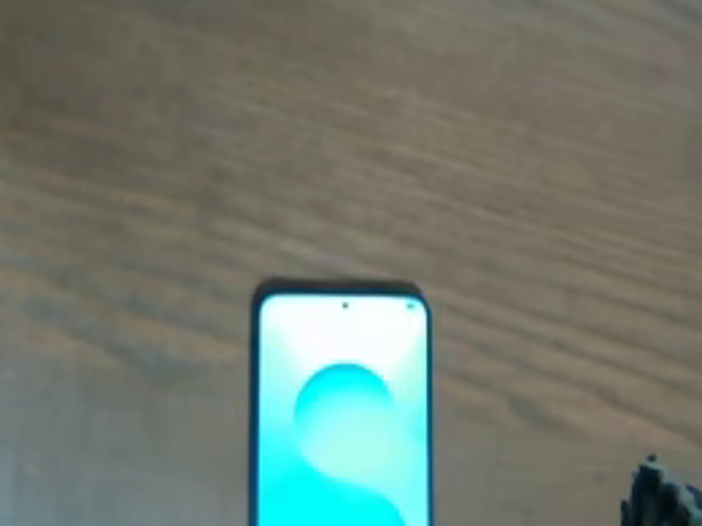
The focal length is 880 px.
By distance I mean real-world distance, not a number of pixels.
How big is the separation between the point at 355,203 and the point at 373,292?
0.038 metres

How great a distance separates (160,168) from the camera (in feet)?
1.127

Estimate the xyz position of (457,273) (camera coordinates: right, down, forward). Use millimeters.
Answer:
(44, 4, 391)

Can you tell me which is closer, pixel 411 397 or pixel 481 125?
pixel 411 397

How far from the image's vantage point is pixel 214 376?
34.6 cm

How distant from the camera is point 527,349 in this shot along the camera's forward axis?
40.2cm

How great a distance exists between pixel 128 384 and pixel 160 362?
15 mm

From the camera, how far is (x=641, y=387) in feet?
1.386

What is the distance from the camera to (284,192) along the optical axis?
36.3 cm

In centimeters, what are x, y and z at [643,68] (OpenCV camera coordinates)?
(13.7, -9.3, 43.9)

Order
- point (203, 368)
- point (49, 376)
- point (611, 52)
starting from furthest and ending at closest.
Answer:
point (611, 52) → point (203, 368) → point (49, 376)

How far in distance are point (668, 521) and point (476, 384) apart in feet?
0.966

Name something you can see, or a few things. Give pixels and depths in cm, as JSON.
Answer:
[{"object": "phone", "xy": [341, 492], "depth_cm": 35.5}]

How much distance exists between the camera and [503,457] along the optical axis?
1.288 feet

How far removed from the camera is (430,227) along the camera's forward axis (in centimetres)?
38.8

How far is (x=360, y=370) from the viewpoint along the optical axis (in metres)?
0.361

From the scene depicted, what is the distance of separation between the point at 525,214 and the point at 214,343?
0.153 meters

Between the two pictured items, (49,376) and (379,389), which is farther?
(379,389)
